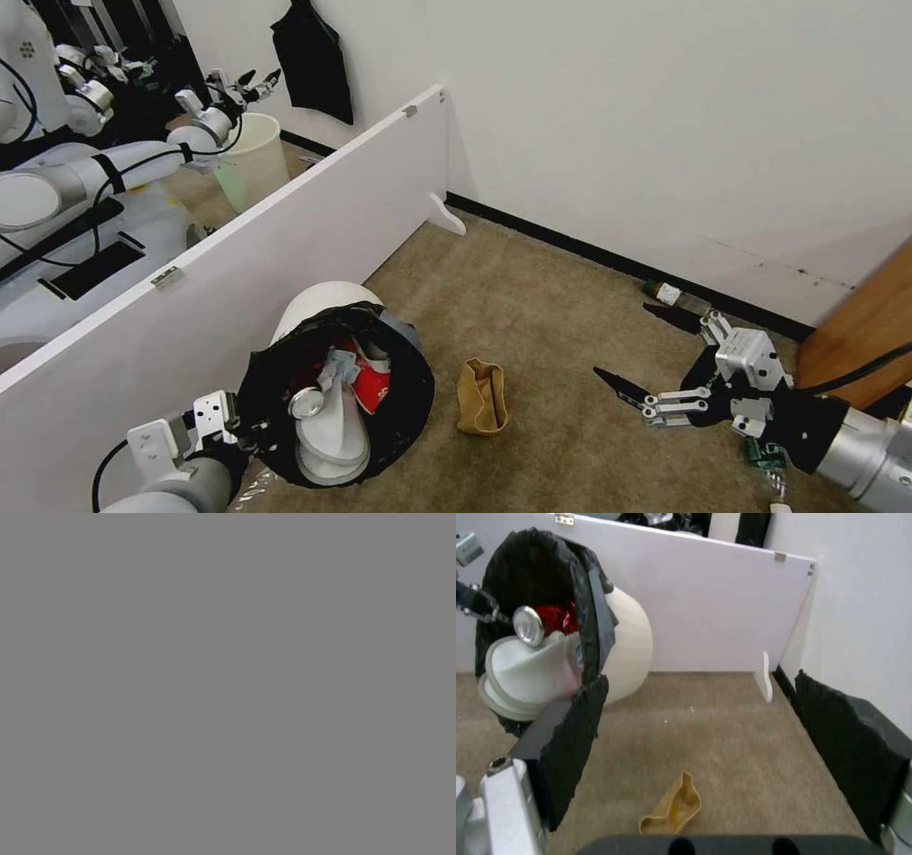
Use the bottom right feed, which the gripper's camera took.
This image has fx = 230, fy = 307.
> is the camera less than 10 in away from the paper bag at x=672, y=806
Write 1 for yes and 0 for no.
0
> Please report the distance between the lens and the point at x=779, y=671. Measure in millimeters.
1064 mm
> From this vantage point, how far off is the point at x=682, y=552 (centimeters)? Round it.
72 cm
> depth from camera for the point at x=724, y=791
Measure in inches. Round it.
27 in
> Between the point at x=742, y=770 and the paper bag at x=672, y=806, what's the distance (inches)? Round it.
11 in
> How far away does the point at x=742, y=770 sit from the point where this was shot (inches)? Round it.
30 in
